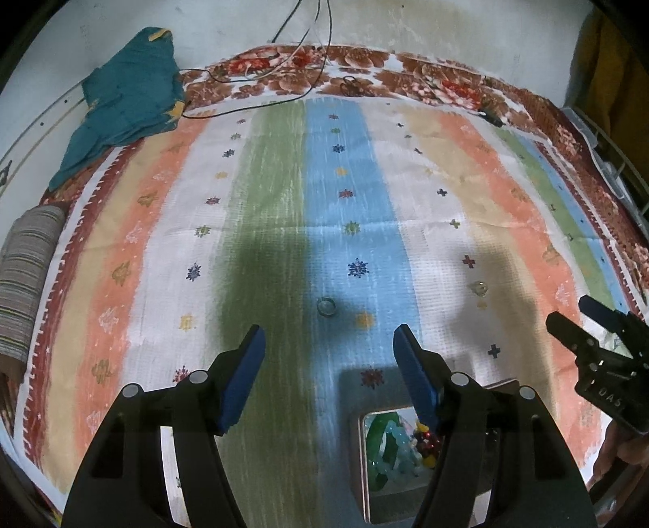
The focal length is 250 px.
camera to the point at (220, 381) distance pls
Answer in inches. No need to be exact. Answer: ~3 in
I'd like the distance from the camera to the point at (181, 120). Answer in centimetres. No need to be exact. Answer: ~45 cm
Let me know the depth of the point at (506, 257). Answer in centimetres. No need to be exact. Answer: ~28 cm
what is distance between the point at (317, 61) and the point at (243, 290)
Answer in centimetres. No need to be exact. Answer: ~75 cm
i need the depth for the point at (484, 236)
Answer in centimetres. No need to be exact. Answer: ~30 cm
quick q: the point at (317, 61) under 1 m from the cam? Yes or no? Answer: Yes
